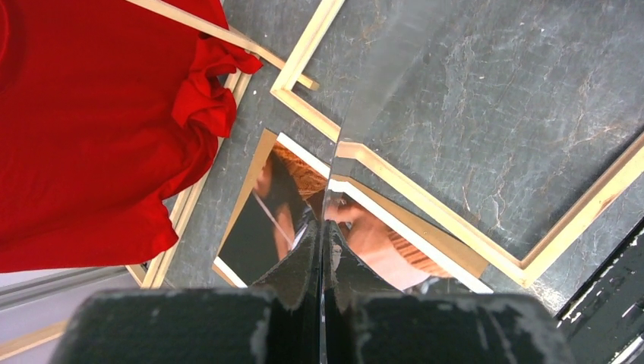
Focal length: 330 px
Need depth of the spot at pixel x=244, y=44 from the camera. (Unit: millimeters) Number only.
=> 521
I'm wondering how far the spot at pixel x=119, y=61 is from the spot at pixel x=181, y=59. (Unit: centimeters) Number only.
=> 9.5
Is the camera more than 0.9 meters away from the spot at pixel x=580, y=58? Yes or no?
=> No
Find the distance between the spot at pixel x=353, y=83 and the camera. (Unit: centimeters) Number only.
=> 49.6
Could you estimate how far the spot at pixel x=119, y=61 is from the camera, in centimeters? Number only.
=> 42.3
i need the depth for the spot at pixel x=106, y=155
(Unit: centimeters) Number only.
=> 40.5
